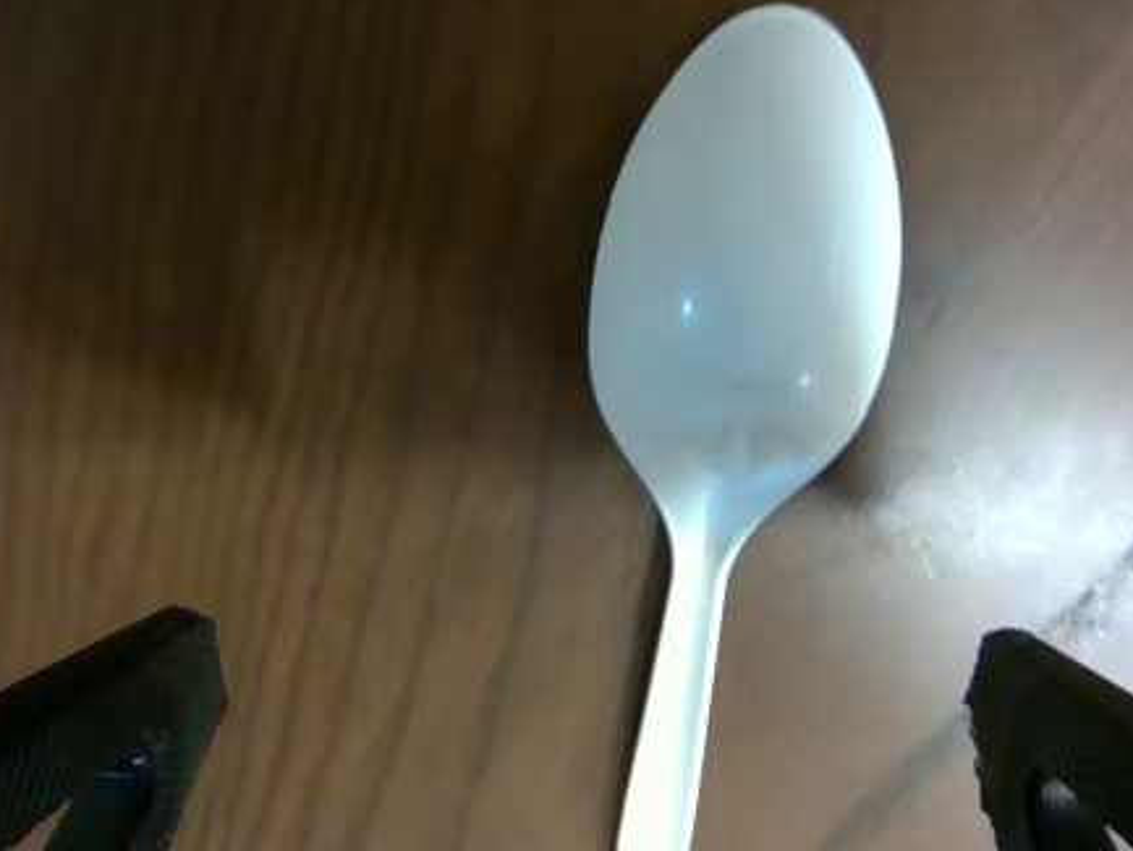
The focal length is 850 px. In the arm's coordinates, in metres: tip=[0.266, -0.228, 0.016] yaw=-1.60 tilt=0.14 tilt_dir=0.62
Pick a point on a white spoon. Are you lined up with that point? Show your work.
White spoon: at (733, 325)
Where the gripper would land: (605, 554)
Gap right in the image ≈ 0.016 m
Gap up in the image ≈ 0.035 m
Image right, in the arm's axes = (cos(yaw), sin(yaw)) = (cos(-1.60), sin(-1.60)) = (-0.029, -1.000)
Image up, in the arm's axes = (-sin(yaw), cos(yaw)) = (1.000, -0.029)
Move = gap right * image right + gap up * image up = 0.016 * (-0.029, -1.000) + 0.035 * (1.000, -0.029) = (0.035, -0.017) m
New position = tip + move = (0.266, -0.228) + (0.035, -0.017) = (0.301, -0.245) m
Length of the move = sqrt(0.035^2 + (-0.017)^2) = 0.039 m
Lined up (within 0.02 m)? 0.039 >= 0.02, so no
